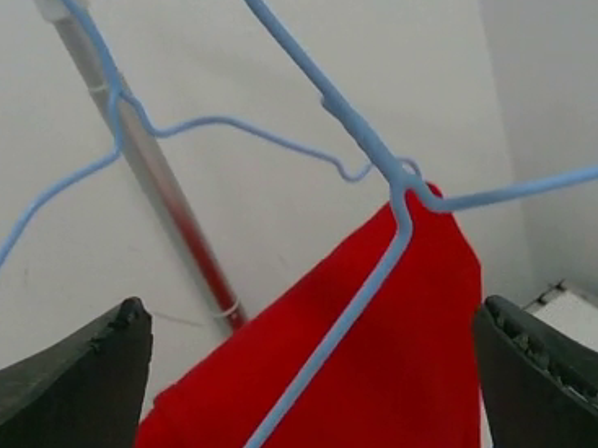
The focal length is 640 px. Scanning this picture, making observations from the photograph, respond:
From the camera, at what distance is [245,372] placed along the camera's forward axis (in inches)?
13.14

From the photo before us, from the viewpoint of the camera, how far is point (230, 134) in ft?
1.995

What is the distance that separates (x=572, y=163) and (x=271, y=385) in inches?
18.36

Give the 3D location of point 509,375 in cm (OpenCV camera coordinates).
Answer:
(4.0, 2.9, 12.0)

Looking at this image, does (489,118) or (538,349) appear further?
(489,118)

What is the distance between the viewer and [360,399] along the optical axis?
0.360 meters

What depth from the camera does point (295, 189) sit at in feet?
2.158

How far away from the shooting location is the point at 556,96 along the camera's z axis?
629 mm

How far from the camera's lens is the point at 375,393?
0.367m

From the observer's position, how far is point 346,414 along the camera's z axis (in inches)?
13.92

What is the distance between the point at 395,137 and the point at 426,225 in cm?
27.9

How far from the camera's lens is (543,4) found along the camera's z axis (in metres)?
0.584

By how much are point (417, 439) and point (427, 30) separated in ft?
1.392

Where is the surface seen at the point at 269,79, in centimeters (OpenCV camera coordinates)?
(-2.7, -13.7, 60.4)

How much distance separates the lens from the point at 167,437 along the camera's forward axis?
1.012 feet

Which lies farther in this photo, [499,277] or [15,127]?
[499,277]

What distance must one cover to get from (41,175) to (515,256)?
57.5 cm

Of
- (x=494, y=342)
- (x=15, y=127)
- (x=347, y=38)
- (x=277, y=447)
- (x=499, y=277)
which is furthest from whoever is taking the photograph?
(x=499, y=277)

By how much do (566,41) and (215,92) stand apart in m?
0.328

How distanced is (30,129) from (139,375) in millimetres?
450

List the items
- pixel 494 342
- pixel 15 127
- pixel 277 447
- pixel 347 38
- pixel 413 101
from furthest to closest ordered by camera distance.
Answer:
pixel 413 101, pixel 347 38, pixel 15 127, pixel 277 447, pixel 494 342

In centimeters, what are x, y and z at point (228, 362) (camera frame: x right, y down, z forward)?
(-3.6, 7.3, 33.9)
